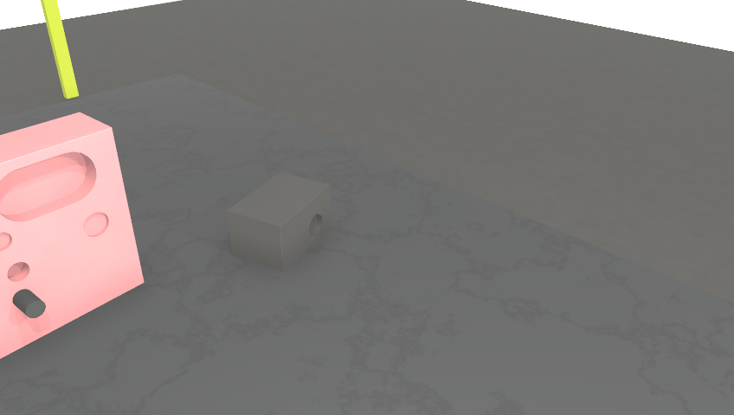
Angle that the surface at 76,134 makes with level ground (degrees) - 2°
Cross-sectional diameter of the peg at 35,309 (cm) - 1.6 cm
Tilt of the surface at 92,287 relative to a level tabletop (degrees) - 90°
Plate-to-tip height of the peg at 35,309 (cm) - 2.3 cm
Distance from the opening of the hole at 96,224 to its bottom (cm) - 0.4 cm
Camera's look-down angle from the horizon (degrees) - 30°
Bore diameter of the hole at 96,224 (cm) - 2.3 cm
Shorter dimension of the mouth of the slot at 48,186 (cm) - 4.5 cm
